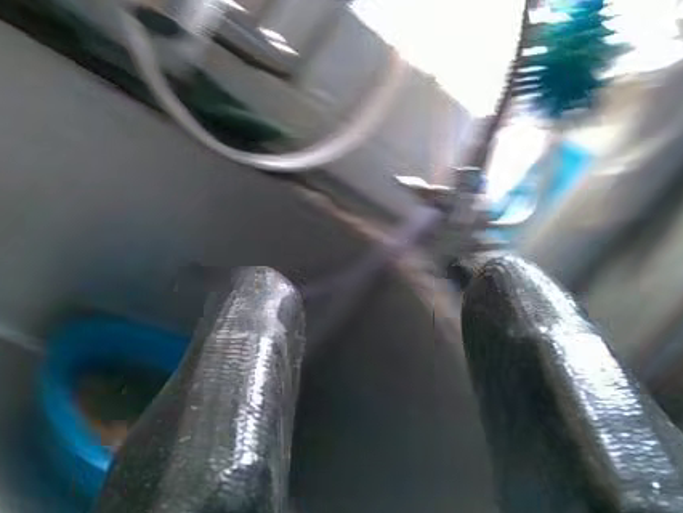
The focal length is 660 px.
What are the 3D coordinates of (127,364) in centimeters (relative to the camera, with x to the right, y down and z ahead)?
(-15.9, 8.1, 47.4)

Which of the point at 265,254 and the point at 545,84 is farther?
the point at 265,254

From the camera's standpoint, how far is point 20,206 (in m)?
0.42

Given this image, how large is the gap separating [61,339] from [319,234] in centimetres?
20.6

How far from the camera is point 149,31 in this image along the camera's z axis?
0.750 ft

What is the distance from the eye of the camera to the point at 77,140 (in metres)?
0.42

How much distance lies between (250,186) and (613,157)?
0.27 m

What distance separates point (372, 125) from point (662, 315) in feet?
0.86

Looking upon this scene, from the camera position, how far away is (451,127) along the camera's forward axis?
1.812 ft

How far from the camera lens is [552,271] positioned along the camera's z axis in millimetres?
501

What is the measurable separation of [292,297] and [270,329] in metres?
0.02

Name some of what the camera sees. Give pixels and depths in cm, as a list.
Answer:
- blue bowl [84,379]: 44.1 cm

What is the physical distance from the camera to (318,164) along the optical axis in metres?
0.49

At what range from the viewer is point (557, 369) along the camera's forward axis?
68mm

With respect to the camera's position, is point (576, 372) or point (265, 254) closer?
point (576, 372)

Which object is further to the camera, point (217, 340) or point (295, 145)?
point (295, 145)

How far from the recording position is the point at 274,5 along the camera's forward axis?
43.6 cm

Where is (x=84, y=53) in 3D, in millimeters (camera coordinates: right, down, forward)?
(-159, -126, 395)
